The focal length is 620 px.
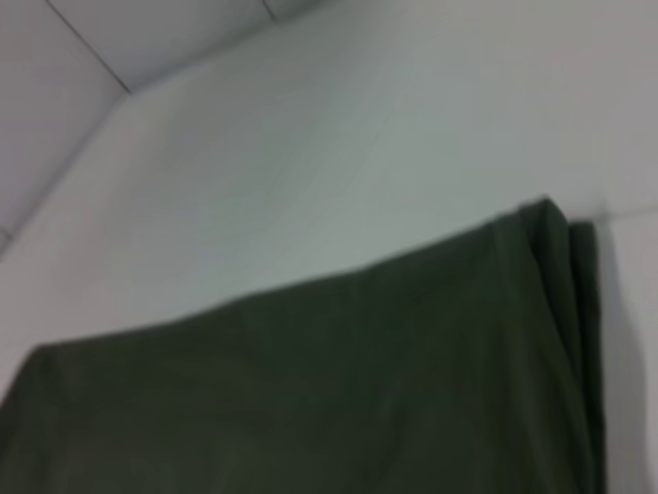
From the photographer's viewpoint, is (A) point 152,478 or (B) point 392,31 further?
(B) point 392,31

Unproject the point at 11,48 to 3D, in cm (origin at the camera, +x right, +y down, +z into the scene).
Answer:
(-53.0, -32.8, 102.9)

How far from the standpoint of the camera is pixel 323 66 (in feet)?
2.536

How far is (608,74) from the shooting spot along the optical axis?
0.454 meters

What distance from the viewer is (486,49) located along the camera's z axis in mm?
576

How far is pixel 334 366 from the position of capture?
39.9cm

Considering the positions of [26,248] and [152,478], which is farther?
[26,248]

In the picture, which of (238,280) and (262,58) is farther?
(262,58)

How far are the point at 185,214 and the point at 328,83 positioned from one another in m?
0.222

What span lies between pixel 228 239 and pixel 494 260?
0.306 metres

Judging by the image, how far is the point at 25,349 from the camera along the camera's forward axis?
68.6cm

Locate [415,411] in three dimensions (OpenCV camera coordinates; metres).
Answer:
(0.043, 0.087, 0.335)

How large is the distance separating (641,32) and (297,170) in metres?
0.315

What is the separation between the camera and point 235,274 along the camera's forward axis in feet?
1.787

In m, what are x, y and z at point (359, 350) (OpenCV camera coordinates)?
(0.015, 0.065, 0.396)

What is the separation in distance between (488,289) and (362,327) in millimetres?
95

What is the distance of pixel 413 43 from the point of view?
2.204ft

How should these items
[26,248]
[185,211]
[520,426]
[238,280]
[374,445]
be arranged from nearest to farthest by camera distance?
1. [520,426]
2. [374,445]
3. [238,280]
4. [185,211]
5. [26,248]

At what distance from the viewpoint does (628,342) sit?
0.302 m

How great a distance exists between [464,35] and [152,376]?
433 mm

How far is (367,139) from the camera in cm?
58.2

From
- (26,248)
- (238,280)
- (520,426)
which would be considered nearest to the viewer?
(520,426)
